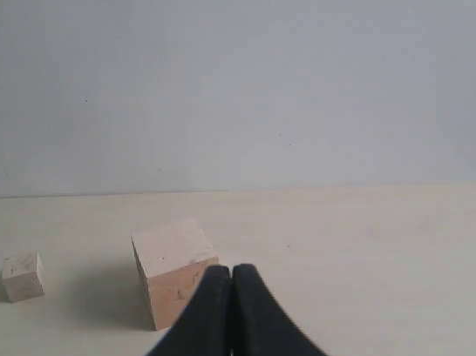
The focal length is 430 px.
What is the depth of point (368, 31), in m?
0.587
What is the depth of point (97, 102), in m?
0.649
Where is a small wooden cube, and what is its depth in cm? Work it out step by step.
Pixel: (22, 272)
Opposite edges: (18, 255), (28, 299)
Size in the image = √((28 − 18)² + (299 − 255)²) = 45 px
Real size ≈ 5.6 cm
Depth = focal length × real size ÷ size in the image = 430 × 5.6 ÷ 45 = 53.5 cm
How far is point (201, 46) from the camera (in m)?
0.602
